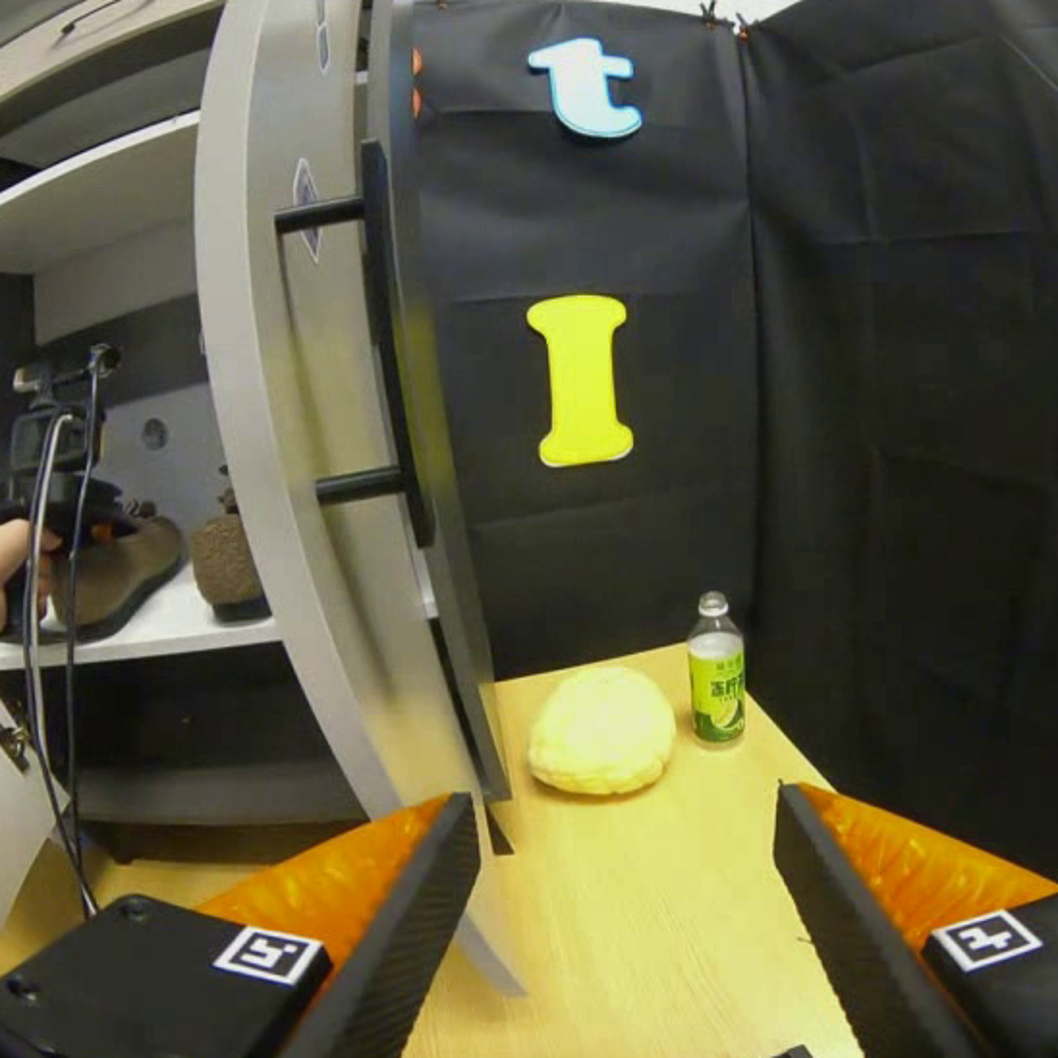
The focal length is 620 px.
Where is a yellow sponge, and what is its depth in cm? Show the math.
Position in the image: (603, 732)
Endpoints: (537, 720), (673, 741)
Apparent size = sqrt((673 - 537)^2 + (741 - 720)^2) = 138 px
Real size: about 16.4 cm
Distance from the camera = focal length * real size / apparent size = 620 * 16.4 / 138 = 73.7 cm
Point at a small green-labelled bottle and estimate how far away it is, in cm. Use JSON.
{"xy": [715, 645], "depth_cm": 70.1}
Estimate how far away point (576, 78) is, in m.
0.888
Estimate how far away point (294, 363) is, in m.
0.172
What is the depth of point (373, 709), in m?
0.198
